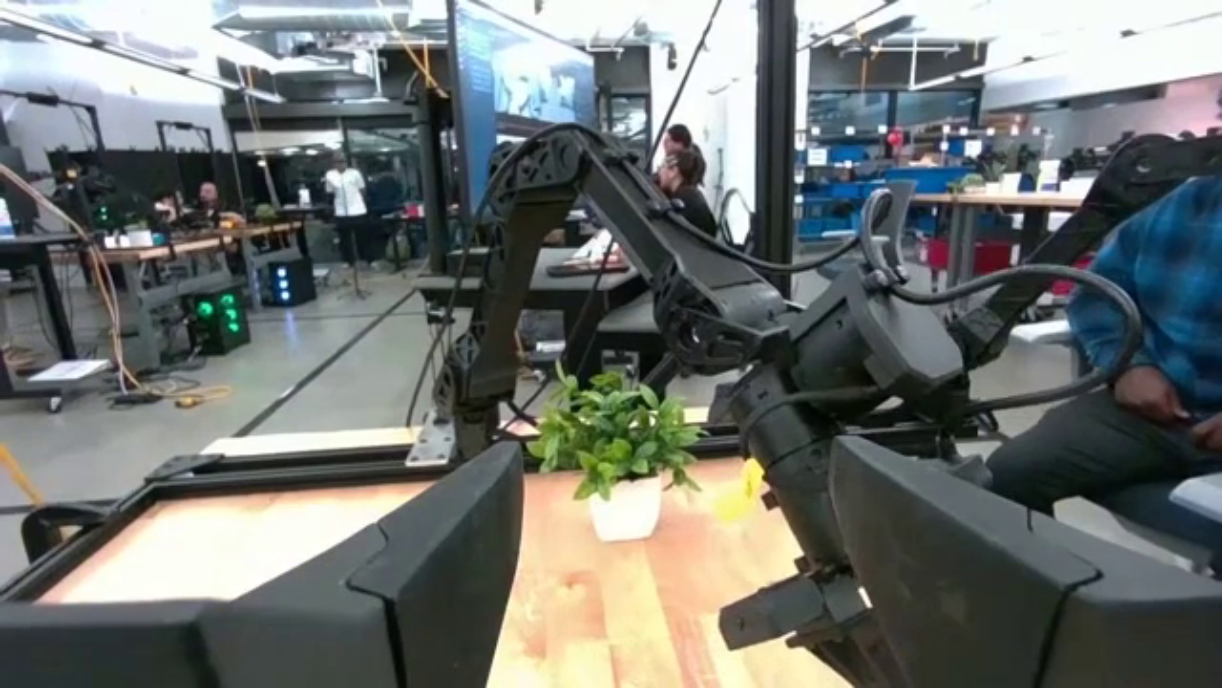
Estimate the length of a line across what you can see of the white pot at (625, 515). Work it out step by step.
True size: about 6.4 cm
Edges: (593, 516), (659, 505)
Apparent size = sqrt((659 - 593)^2 + (516 - 505)^2) = 67 px
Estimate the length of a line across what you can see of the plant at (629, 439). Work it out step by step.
True size: about 13.6 cm
Edges: (539, 428), (685, 447)
Apparent size = sqrt((685 - 539)^2 + (447 - 428)^2) = 147 px
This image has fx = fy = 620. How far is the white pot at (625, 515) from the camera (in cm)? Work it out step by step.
Depth = focal length * true size / apparent size = 620 * 6.4 / 67 = 59.2 cm
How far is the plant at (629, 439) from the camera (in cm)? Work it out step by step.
Depth = focal length * true size / apparent size = 620 * 13.6 / 147 = 57.4 cm
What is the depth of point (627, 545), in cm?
59.7
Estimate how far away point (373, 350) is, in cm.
461.1
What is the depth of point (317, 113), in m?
5.212
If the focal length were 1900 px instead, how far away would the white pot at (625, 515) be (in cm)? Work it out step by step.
Depth = focal length * true size / apparent size = 1900 * 6.4 / 67 = 181.5 cm
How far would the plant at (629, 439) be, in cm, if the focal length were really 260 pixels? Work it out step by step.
Depth = focal length * true size / apparent size = 260 * 13.6 / 147 = 24.1 cm
